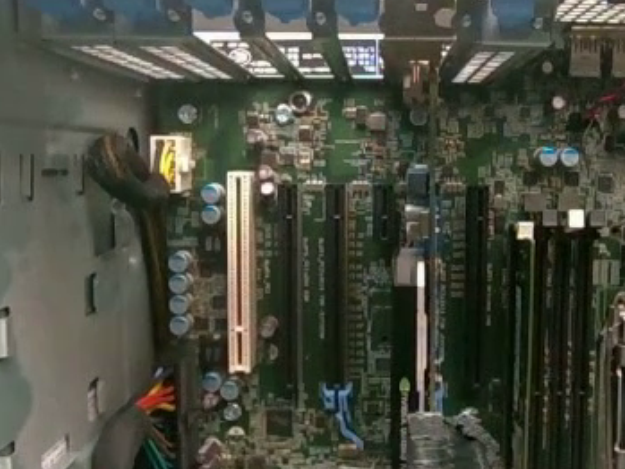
<question>Which has the larger distance to the camera, the spot at pixel (477,65) or the spot at pixel (260,387)?</question>
<answer>spot at pixel (260,387)</answer>
<question>what is distance of the spot at pixel (398,230) to the camera
Measure in cm.</question>
<answer>30.8</answer>
<question>How far away does the spot at pixel (591,462) sit from the point where this was shot, in cm?</question>
<answer>30.7</answer>
